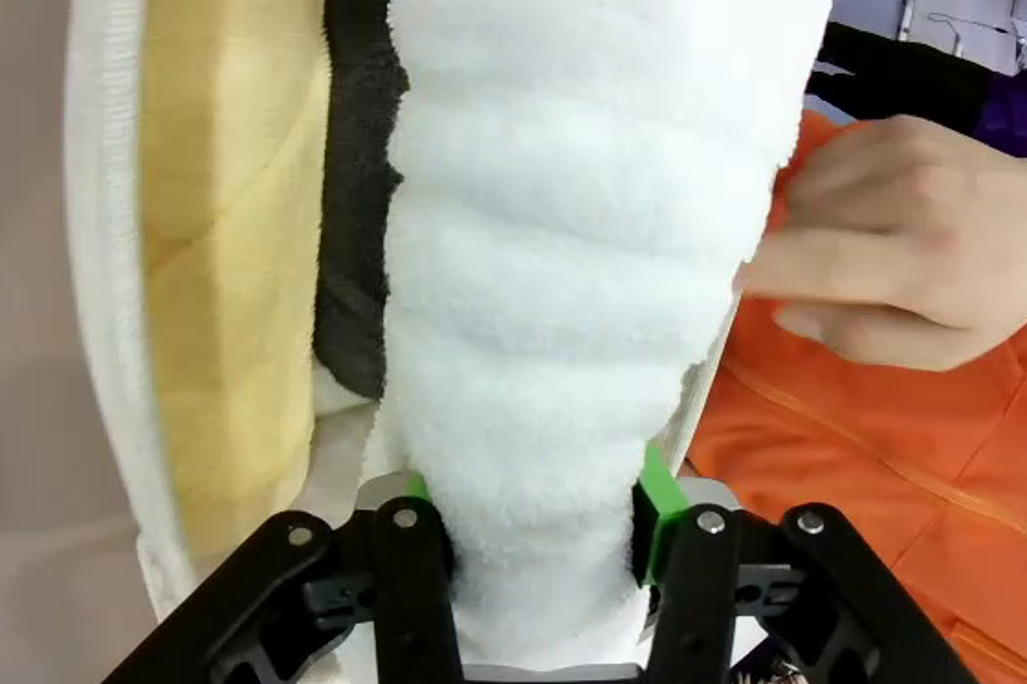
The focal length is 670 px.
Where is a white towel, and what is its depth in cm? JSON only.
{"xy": [595, 136], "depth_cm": 9.2}
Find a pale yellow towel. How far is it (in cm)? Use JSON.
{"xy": [237, 55], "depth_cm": 16.0}
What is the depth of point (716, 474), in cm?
60.5
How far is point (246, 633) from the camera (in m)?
0.079
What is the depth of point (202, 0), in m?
0.149
